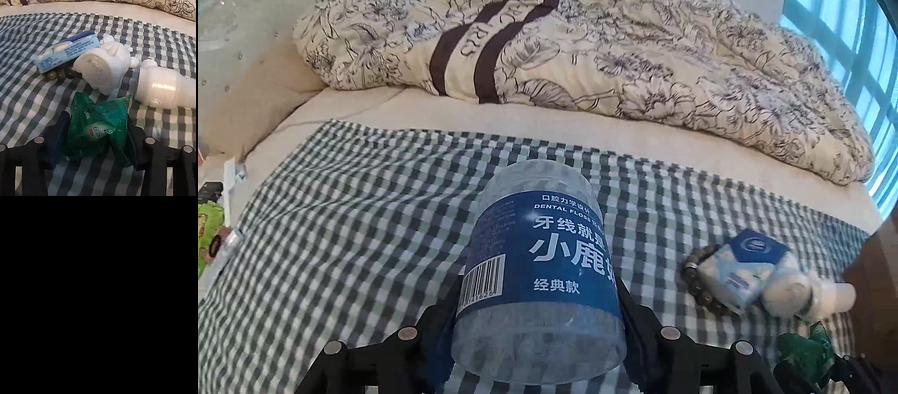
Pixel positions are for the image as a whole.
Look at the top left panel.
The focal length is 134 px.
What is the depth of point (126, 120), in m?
0.095
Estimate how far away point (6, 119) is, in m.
0.125
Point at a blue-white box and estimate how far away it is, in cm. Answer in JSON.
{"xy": [69, 52], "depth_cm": 13.7}
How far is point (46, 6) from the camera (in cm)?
32.8
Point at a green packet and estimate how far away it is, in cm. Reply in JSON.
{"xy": [98, 127], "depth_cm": 8.9}
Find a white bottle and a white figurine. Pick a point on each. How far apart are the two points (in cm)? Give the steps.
White bottle: pixel (177, 89), depth ≈ 10.9 cm
White figurine: pixel (105, 69), depth ≈ 12.1 cm
Difference in the image plane ≈ 7.0 cm
Depth difference = 12.1 - 10.9 = 1.2 cm
Total distance = √(difference in the image plane² + depth difference²) = √(7.0² + 1.2²) = 7.1 cm
